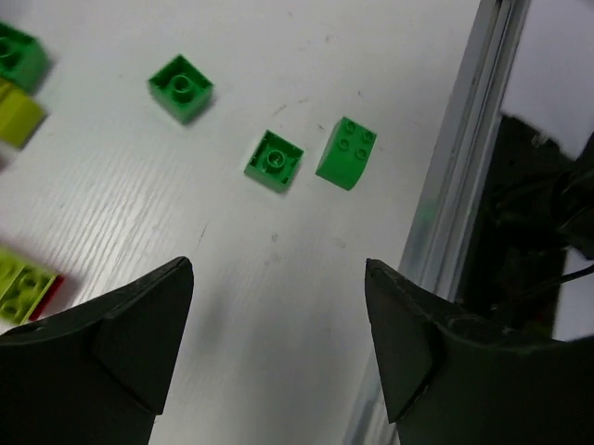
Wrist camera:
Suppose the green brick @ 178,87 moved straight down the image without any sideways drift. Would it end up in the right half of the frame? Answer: No
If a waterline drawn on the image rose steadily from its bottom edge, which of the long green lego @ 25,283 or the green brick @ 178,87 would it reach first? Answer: The long green lego
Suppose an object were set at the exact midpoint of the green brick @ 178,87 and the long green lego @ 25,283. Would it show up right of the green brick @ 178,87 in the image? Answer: No
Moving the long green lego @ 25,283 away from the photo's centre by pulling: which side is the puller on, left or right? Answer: Left
